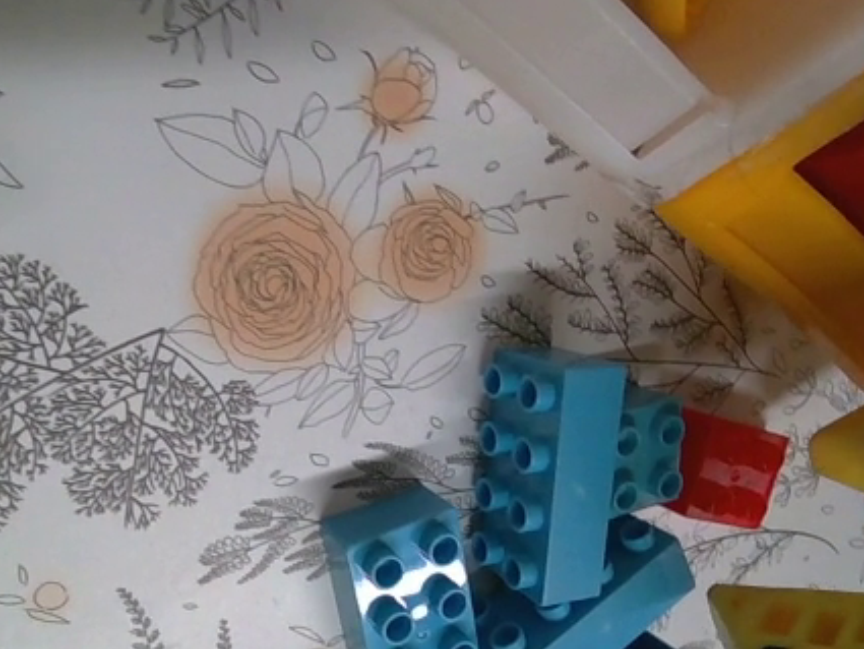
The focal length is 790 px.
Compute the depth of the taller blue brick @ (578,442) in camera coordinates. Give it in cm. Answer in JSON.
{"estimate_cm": 19.8}

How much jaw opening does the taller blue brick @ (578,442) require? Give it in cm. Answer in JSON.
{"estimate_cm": 6.0}

